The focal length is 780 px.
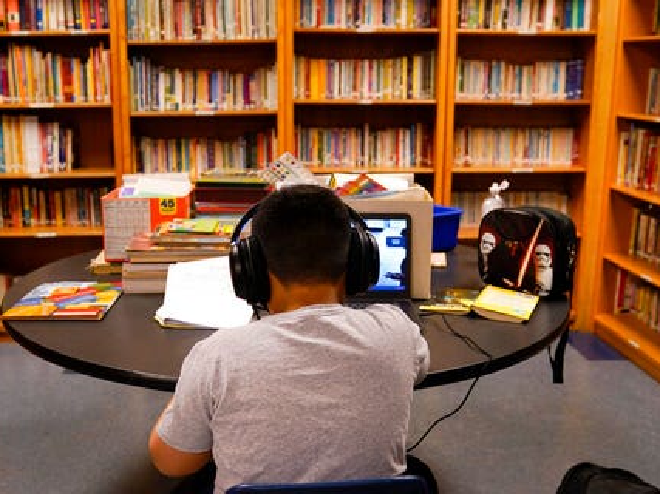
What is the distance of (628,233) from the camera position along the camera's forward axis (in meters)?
4.14

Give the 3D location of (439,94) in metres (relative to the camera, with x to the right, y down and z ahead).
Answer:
(0.55, -0.76, 3.91)

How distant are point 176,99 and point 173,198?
1.67 m

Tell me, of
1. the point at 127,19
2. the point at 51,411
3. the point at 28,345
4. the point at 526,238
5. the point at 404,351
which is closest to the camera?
the point at 404,351

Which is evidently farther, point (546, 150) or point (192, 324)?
point (546, 150)

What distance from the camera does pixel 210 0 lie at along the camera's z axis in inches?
148

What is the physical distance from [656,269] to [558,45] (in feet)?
4.27

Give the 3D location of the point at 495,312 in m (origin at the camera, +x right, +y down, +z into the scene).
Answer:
(0.40, 0.16, 1.92)

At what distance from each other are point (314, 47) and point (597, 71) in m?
1.43

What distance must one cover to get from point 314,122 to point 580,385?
1889mm

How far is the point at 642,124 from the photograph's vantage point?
13.0 ft

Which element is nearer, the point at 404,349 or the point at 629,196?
the point at 404,349

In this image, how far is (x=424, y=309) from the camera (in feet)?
6.45

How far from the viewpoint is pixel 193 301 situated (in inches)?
75.2

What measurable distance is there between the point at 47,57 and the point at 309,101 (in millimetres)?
1306

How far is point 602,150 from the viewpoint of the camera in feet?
13.2

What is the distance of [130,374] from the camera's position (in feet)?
5.16

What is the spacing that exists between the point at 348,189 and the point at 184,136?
86.7 inches

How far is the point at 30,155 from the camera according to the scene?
3.86 m

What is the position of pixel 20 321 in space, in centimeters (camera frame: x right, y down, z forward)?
(-76, 18, 188)

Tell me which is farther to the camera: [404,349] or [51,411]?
[51,411]

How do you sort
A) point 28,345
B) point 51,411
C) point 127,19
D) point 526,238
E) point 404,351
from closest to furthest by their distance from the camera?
point 404,351, point 28,345, point 526,238, point 51,411, point 127,19

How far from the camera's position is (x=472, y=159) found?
418 cm
